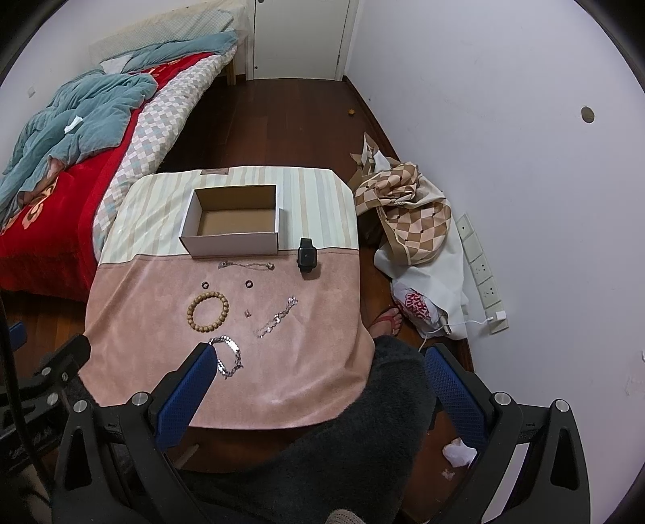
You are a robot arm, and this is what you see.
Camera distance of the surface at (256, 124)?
1.425 m
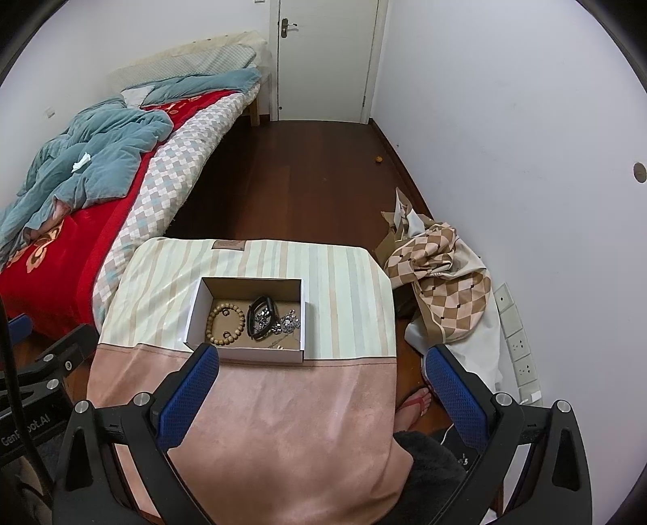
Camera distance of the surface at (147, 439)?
0.046 m
